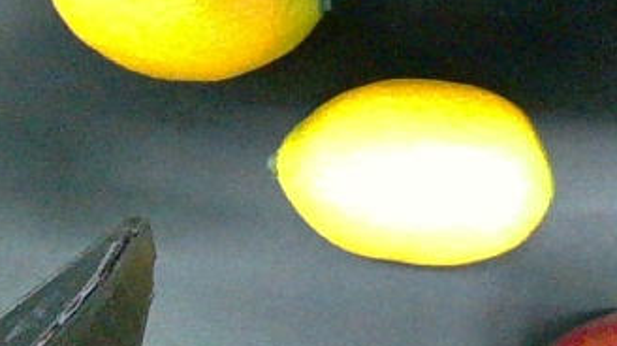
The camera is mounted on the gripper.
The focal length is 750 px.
Is the gripper lined up with the lemon seen at (411, 170) to within 2.7 centimeters?
Answer:
No
What's the distance to the lemon seen at (411, 170) from the camera position? A rough figure will do. Tell me briefly.
Answer:
About 21 centimeters from the camera.
